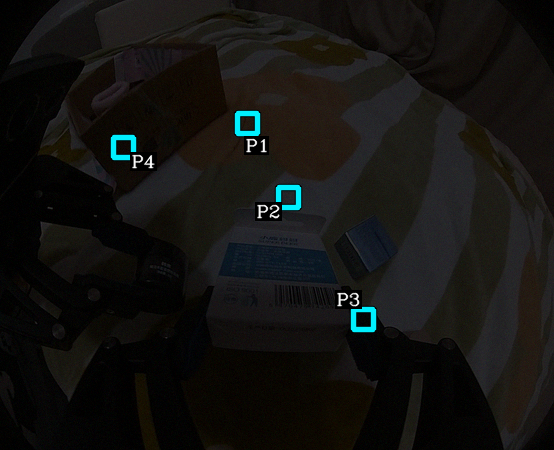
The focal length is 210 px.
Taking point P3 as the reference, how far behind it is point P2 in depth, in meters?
0.119
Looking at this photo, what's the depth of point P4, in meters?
0.155
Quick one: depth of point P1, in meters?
0.227
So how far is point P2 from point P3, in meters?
0.141
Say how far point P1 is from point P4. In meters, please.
0.144
